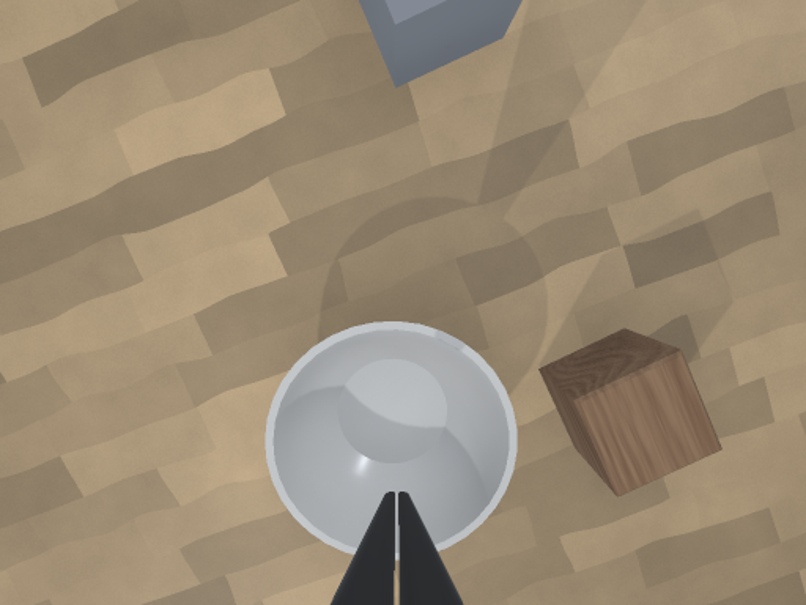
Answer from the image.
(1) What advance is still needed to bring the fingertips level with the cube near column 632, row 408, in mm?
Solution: 22
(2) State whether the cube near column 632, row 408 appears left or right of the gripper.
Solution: right
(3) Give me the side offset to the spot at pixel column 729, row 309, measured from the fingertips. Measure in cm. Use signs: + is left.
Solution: -14.7
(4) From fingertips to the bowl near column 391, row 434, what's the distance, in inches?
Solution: 2.4
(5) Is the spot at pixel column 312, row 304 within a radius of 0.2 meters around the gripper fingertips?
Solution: Yes.
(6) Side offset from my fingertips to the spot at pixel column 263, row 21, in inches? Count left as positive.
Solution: +2.1
